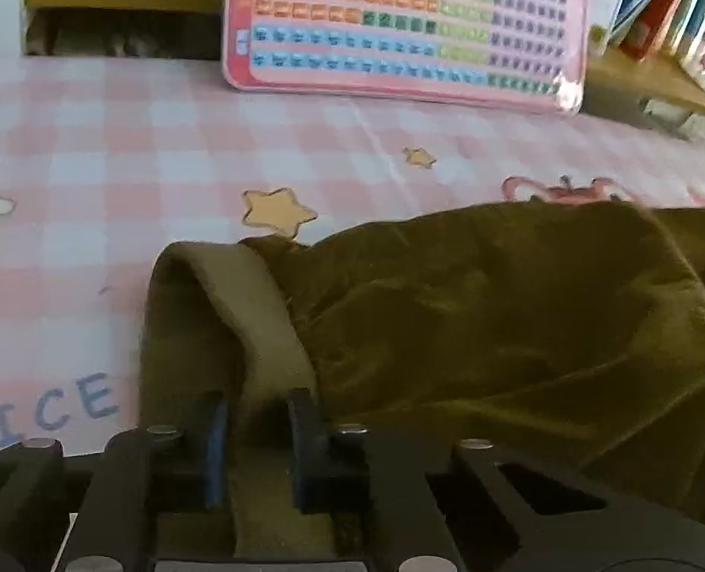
Could you estimate how far pixel (621, 137) is from the camera? Reply in plain English.
Answer:
Close to 47.1 cm.
Could you estimate how far pixel (427, 64) is from the camera? Reply in plain English.
Answer:
Close to 37.4 cm.
Could you estimate how far pixel (336, 568) is from the camera? Reply in plain English.
Answer:
Close to 6.2 cm.
